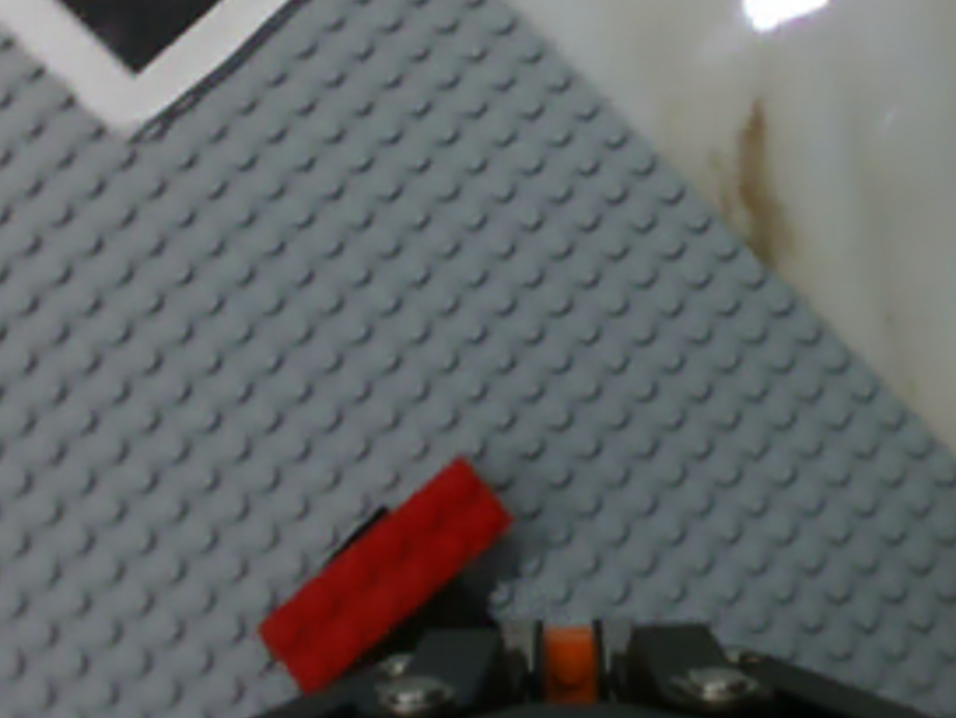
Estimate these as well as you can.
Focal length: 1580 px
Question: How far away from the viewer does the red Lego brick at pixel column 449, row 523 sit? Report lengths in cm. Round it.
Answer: 29 cm

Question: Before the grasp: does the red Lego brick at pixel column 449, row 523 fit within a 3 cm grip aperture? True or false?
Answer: True

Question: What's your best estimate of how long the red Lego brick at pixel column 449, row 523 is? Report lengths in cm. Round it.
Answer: 5 cm

